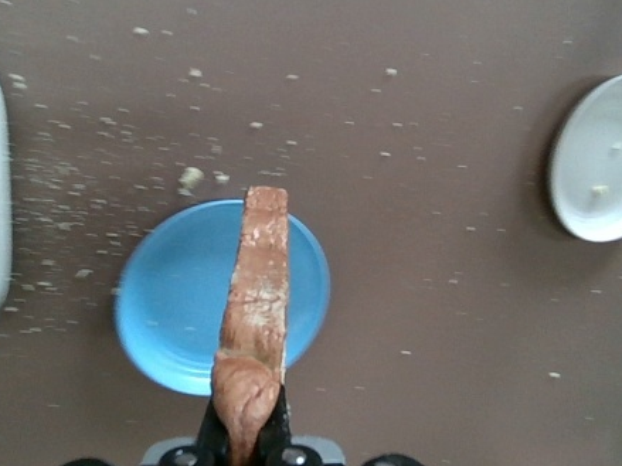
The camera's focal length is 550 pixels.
pixel (600, 208) depth estimate: 68 cm
depth margin pixel (580, 258) over pixel (72, 61): 29 cm
camera range to pixel (216, 193): 49 cm
camera proximity pixel (250, 274) vs pixel (566, 10): Pixel (250, 274)
